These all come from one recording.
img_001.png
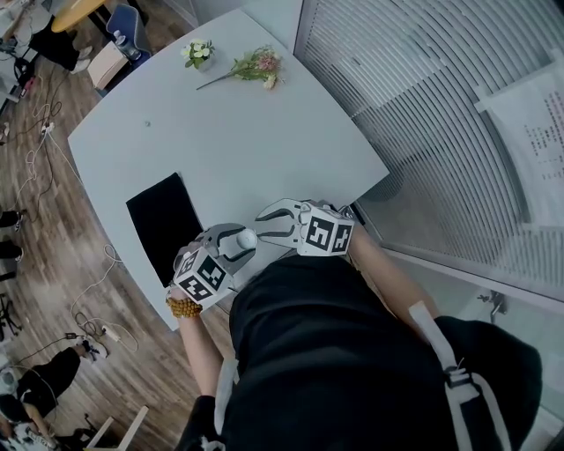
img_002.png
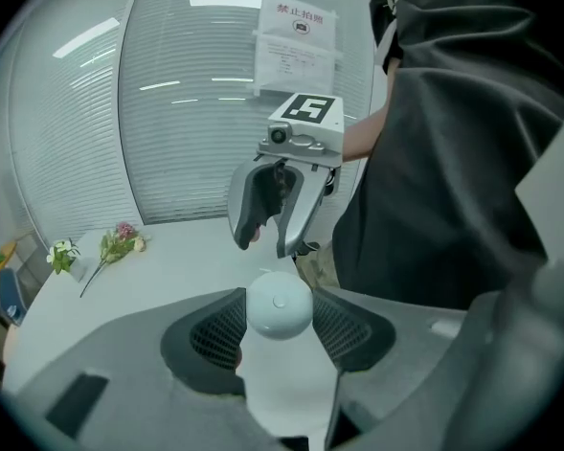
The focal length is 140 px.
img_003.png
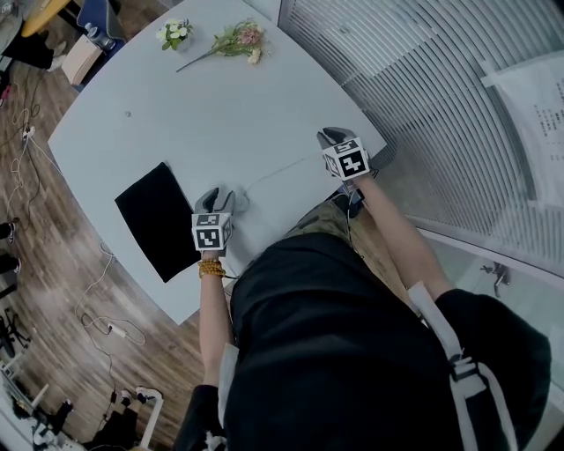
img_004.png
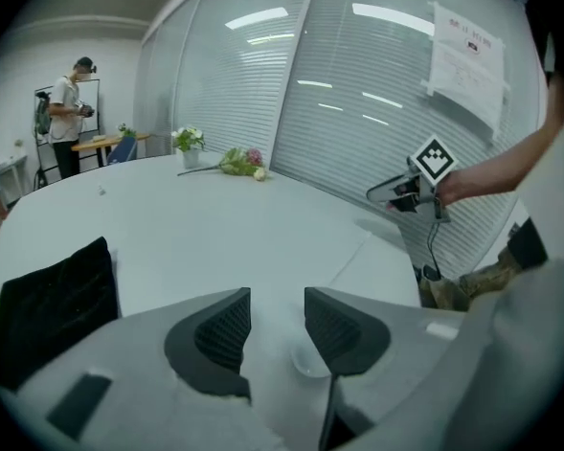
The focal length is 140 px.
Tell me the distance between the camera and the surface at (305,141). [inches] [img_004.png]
about 21.6 in

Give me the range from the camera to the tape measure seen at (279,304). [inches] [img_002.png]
about 3.7 in

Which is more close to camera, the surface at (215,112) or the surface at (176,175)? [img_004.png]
the surface at (176,175)

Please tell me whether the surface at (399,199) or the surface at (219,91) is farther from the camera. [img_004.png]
the surface at (219,91)

